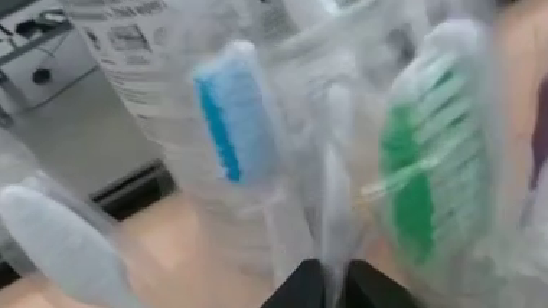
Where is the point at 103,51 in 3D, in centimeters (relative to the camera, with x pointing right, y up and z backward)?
(-6.0, 3.6, -17.0)

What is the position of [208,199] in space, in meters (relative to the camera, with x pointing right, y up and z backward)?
(-0.031, -0.022, -0.222)

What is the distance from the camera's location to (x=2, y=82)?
9.377ft

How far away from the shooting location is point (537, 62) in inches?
12.39

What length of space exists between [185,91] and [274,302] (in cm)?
10.7

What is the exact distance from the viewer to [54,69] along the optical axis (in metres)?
2.782

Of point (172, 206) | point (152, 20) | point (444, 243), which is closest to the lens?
point (444, 243)

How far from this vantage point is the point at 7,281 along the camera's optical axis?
319mm

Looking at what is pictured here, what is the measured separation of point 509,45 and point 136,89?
0.278 m

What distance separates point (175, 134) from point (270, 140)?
0.069 meters

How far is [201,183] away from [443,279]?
0.118 metres

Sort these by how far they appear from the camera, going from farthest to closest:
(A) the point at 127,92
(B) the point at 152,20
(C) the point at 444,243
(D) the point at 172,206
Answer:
(D) the point at 172,206 → (A) the point at 127,92 → (B) the point at 152,20 → (C) the point at 444,243

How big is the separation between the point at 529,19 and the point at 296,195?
0.308 m

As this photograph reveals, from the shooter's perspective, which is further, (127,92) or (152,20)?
(127,92)

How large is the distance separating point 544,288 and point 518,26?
0.896 feet

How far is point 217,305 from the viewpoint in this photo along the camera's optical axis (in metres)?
0.255

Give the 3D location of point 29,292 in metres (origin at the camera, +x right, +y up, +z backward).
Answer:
(-0.162, -0.093, -0.307)

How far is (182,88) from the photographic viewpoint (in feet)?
0.555

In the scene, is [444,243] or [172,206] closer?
[444,243]

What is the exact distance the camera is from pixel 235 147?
0.129 meters

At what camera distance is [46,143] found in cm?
222.3

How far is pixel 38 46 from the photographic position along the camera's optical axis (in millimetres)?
2831
